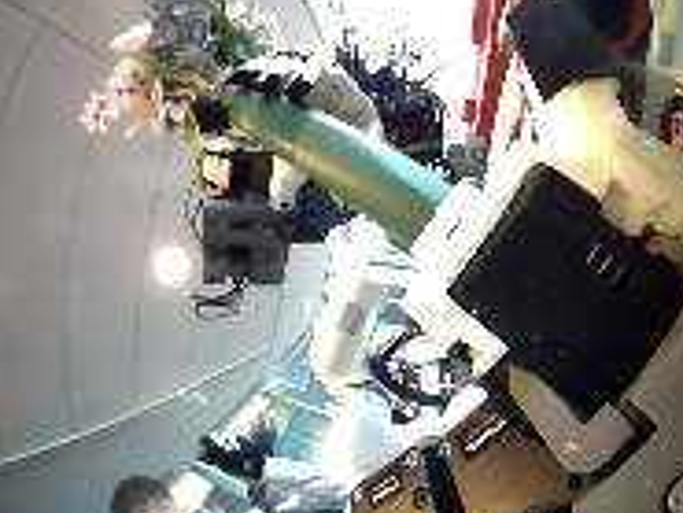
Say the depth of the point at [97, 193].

Roughly 46.5 inches.

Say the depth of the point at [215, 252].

Roughly 7.1 inches.

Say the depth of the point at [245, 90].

Roughly 6.3 inches.

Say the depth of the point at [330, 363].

Roughly 15.6 inches.

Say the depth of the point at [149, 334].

Roughly 65.1 inches.

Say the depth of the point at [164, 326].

Roughly 70.0 inches.

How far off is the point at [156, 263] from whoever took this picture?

Roughly 65.4 inches.

